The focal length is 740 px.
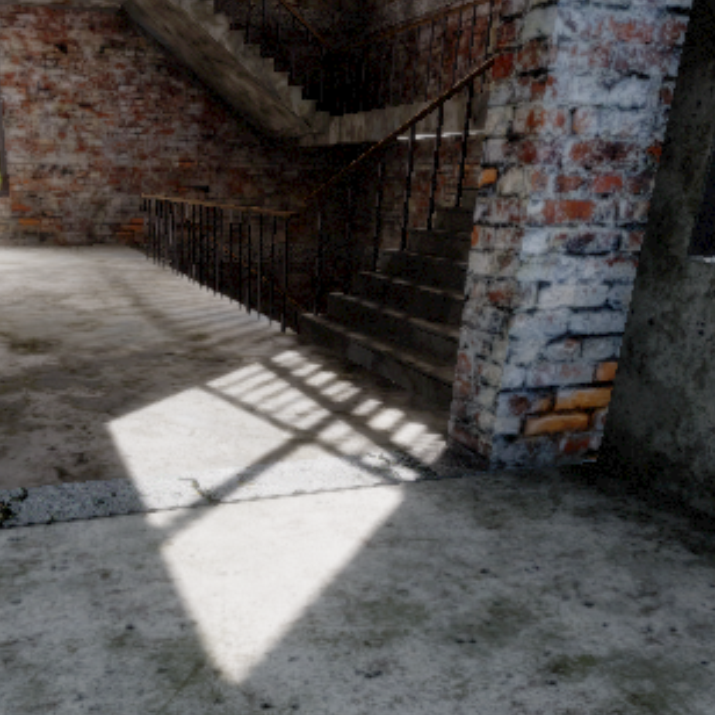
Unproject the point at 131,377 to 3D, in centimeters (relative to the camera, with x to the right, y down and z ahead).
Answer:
(-125, 12, 397)

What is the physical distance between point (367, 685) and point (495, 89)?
6.99 ft

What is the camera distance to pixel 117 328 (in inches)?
208

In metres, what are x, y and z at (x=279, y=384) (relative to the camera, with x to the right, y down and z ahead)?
(-0.43, 0.16, 4.01)

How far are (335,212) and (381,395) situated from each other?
1002 cm

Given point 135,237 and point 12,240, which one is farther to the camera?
point 135,237

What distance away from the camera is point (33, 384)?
372 cm

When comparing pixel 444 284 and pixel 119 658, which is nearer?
pixel 119 658

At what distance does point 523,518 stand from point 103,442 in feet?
5.43

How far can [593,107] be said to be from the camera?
274 centimetres

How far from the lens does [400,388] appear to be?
4054 mm

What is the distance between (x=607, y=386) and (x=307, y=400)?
138cm

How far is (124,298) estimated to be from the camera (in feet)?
21.8

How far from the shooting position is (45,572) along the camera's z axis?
1.90 metres

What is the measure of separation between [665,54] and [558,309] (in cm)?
86

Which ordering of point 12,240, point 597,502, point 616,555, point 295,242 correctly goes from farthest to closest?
point 295,242 → point 12,240 → point 597,502 → point 616,555

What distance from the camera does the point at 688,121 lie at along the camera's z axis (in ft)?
9.23

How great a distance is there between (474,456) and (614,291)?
78 cm

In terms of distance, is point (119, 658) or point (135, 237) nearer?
point (119, 658)

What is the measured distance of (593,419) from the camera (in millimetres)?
3079

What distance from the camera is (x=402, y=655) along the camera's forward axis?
1686mm

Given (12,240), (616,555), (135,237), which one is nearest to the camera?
(616,555)

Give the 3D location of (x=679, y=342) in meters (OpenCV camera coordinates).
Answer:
(1.09, -0.02, 2.82)
